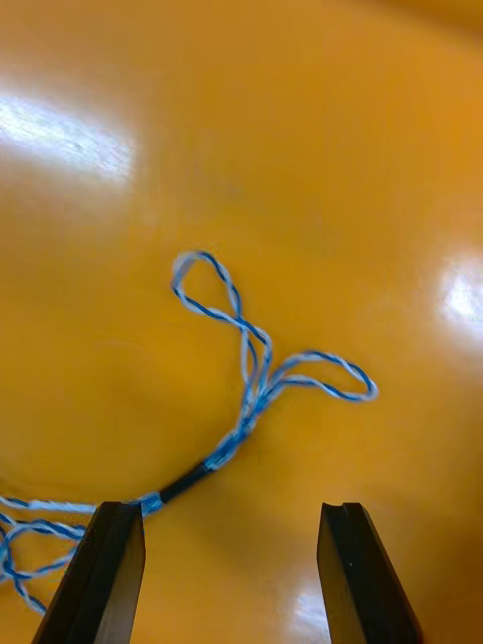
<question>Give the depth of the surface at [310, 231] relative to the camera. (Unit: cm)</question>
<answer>12.5 cm</answer>
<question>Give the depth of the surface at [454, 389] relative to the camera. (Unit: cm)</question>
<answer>12.6 cm</answer>
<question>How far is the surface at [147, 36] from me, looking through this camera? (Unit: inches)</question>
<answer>4.8 in</answer>
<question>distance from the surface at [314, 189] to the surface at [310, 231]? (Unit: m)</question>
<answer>0.013 m</answer>
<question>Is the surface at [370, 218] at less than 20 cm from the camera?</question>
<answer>yes</answer>
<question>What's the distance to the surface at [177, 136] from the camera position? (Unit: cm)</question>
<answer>12.5 cm</answer>
